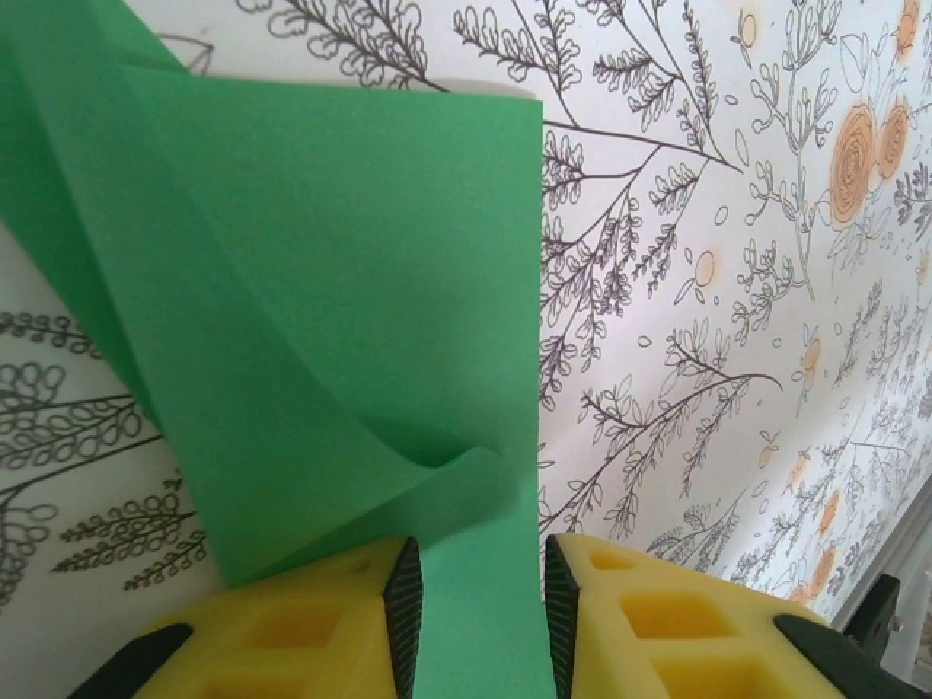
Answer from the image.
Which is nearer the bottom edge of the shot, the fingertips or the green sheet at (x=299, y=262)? The fingertips.
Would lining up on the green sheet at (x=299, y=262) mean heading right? No.
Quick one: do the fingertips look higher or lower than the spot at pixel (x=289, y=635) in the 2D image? Higher.
